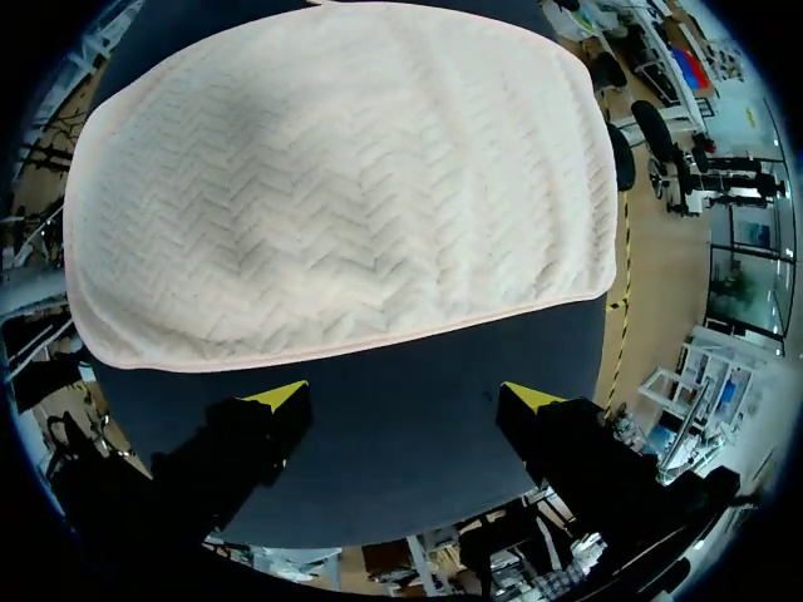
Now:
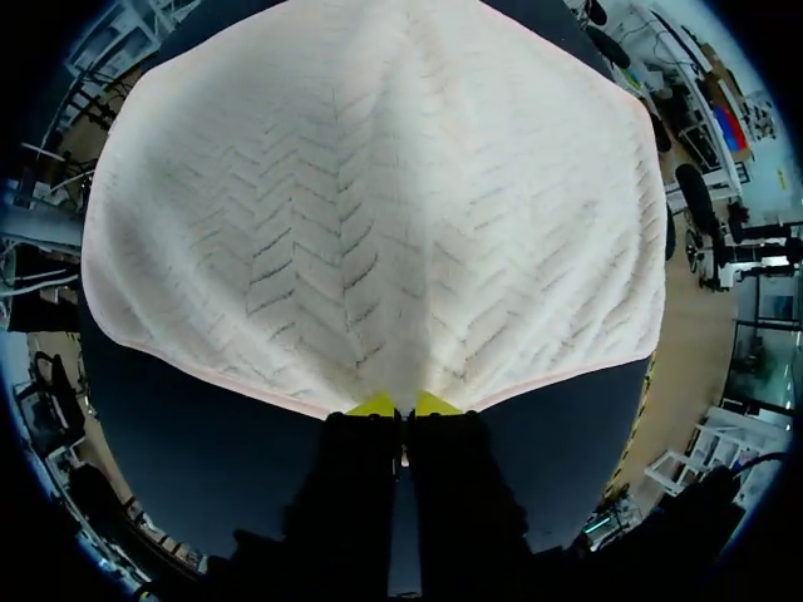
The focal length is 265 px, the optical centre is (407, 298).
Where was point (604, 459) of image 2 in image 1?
[581, 381]
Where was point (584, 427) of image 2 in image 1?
[554, 353]
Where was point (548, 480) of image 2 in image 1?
hidden
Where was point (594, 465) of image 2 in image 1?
[572, 387]
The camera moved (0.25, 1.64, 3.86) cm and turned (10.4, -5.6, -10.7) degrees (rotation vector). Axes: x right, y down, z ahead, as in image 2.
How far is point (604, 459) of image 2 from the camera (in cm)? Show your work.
Match in image 1: (581, 381)
Lens distortion: too large to triangulate
Depth: about 19.9 cm
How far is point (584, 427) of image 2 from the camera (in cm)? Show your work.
Match in image 1: (554, 353)
Lens distortion: too large to triangulate
Depth: about 19.1 cm
